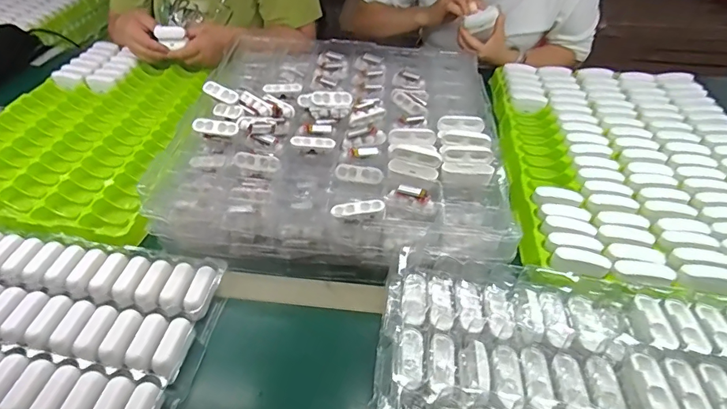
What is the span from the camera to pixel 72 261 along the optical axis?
1.600ft

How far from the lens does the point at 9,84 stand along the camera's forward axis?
82.1 centimetres

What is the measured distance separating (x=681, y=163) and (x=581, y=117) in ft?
0.53

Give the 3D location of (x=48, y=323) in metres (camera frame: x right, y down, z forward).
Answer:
(-0.353, 0.134, 0.426)

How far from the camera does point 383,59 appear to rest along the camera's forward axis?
786 mm

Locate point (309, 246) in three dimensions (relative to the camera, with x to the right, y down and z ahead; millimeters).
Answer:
(-73, 56, 538)

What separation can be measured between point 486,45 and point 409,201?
511 mm

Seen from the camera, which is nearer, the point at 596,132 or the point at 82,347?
the point at 82,347

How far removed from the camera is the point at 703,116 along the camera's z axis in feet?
2.62

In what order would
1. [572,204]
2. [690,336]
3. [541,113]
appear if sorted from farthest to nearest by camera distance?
[541,113], [572,204], [690,336]

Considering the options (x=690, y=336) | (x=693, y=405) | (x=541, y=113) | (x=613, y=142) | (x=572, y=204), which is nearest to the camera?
(x=693, y=405)

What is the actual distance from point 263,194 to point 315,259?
115mm

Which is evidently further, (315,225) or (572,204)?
(572,204)

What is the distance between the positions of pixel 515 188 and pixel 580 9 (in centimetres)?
48.0

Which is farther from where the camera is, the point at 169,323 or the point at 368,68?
the point at 368,68

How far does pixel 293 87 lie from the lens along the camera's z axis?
2.259 ft

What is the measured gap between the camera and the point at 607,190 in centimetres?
65.4

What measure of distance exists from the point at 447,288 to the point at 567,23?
2.373ft

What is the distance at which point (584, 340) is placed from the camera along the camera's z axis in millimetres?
452

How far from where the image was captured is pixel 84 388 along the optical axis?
1.247ft

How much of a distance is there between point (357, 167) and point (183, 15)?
0.68 m

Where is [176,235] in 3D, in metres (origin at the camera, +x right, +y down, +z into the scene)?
(-0.241, 0.040, 0.509)

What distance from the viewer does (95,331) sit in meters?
0.42
